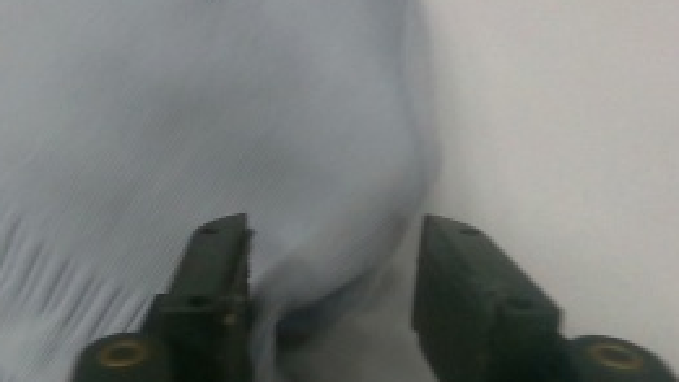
Q1. If I'm looking through this camera, how far away is the point at (204,331) (inches)?
A1. 2.9 inches.

Q2. Let me know the depth of the point at (451,198). I need it in inches.
A2. 6.6 inches.

Q3. Checking: how far is the point at (638,170) from my camera right now (inches)?
A3. 6.9 inches.

Q4. Work out how far the point at (620,92) is from the camera's viewpoint. I need it in inches.
A4. 7.5 inches.

